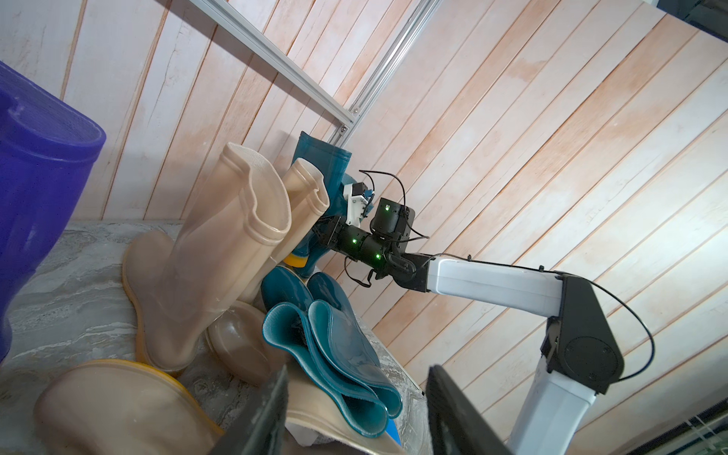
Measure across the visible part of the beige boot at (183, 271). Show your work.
Real span ≈ 26.9 cm
Opposite edges: (136, 335), (267, 161)
Apparent span = sqrt((267 - 136)^2 + (335 - 161)^2) = 218 px
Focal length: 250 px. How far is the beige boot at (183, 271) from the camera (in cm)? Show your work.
Distance = focal length * real span / apparent span = 250 * 26.9 / 218 = 30.8 cm
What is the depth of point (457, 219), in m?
0.69
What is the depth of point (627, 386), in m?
0.57
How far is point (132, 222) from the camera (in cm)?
47.1
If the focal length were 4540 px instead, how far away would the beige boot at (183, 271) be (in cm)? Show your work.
Distance = focal length * real span / apparent span = 4540 * 26.9 / 218 = 560.2 cm
